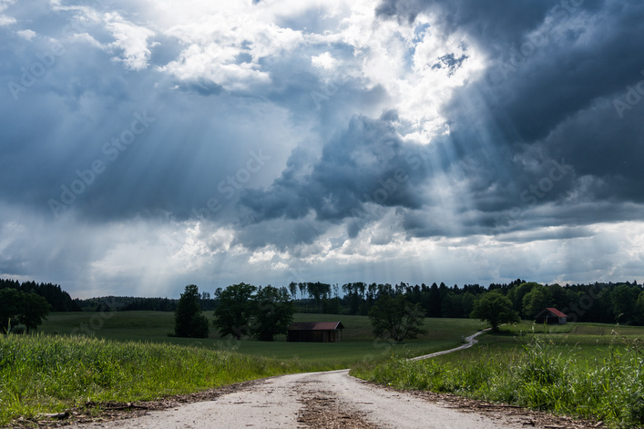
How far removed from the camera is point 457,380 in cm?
1294

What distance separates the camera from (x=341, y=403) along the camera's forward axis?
10.0m

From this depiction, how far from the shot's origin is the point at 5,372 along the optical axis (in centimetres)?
951

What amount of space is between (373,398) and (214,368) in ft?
37.3

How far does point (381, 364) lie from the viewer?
2182 cm

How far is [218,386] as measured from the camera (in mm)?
17292

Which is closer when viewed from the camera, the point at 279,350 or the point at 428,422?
the point at 428,422

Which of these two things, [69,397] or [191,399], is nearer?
[69,397]

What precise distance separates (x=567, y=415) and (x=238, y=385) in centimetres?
1299

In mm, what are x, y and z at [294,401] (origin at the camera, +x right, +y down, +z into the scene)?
(-636, 4208, 10734)

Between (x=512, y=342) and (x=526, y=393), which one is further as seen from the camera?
(x=512, y=342)

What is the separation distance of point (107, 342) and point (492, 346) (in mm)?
54788

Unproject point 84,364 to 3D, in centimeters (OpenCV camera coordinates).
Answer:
(-644, 406, 1256)

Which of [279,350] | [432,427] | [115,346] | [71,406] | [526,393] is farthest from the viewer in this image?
[279,350]

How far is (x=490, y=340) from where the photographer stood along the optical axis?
78.0 metres

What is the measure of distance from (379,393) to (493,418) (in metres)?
6.28

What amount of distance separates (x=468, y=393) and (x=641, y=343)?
14.3 feet

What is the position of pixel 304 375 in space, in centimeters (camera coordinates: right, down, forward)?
(-115, 1016, 3000)

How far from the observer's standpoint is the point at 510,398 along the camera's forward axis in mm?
9816

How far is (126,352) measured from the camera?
1685cm

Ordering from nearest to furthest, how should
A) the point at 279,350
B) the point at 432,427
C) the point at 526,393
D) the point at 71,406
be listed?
the point at 432,427
the point at 71,406
the point at 526,393
the point at 279,350

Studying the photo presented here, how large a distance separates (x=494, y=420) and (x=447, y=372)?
261 inches

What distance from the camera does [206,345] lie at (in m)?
57.9
